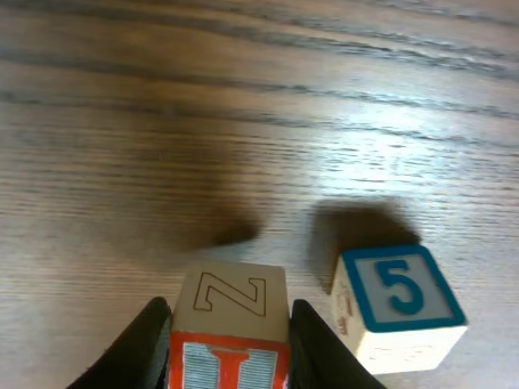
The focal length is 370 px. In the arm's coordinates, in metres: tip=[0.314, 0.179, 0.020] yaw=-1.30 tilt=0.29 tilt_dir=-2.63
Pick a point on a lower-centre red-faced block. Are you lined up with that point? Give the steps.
Lower-centre red-faced block: pixel (228, 337)
Spot straight below the gripper: (226, 318)
Offset right in the image ~ 0.000 m
Offset up in the image ~ 0.008 m, ignoring height (the point only appears below the landing spot because of the viewpoint)
Image right, in the arm's axes = (cos(yaw), sin(yaw)) = (cos(-1.30), sin(-1.30)) = (0.267, -0.964)
Image up, in the arm's axes = (-sin(yaw), cos(yaw)) = (0.964, 0.267)
Move = offset right * image right + offset up * image up = 0.000 * (0.267, -0.964) + 0.008 * (0.964, 0.267) = (0.008, 0.002) m
Goal = tip + move = (0.314, 0.179) + (0.008, 0.002) = (0.322, 0.181) m
Distance to move = sqrt(0.008**2 + 0.002**2) = 0.008 m
Lined up (within 0.02 m)? 0.008 < 0.02, so yes
